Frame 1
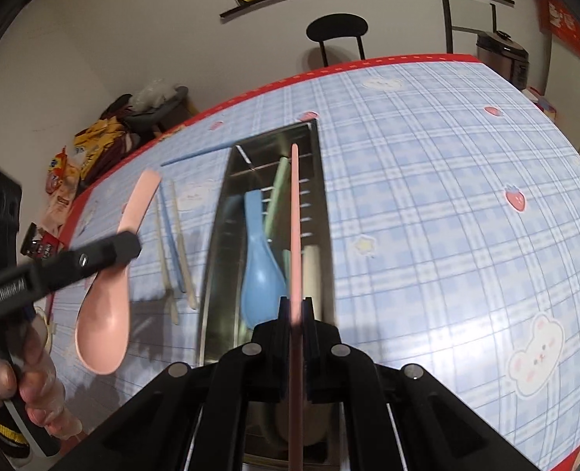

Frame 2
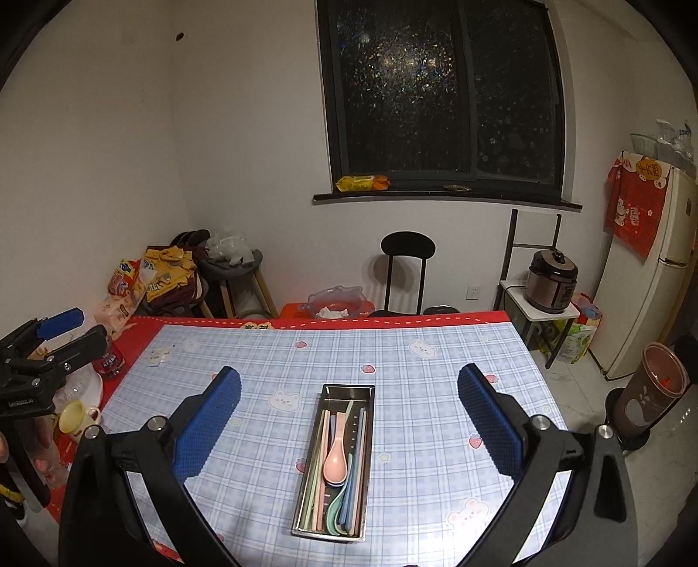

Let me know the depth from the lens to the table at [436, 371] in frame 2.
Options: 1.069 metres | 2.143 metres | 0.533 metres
0.533 metres
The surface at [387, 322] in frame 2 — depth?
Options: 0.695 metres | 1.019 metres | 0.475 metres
0.695 metres
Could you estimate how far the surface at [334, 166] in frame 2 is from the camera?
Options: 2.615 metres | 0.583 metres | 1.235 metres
1.235 metres
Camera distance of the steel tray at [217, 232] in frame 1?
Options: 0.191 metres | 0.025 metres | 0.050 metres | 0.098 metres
0.191 metres
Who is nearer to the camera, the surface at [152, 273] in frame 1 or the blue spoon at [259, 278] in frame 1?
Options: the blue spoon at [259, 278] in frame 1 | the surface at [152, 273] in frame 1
the blue spoon at [259, 278] in frame 1
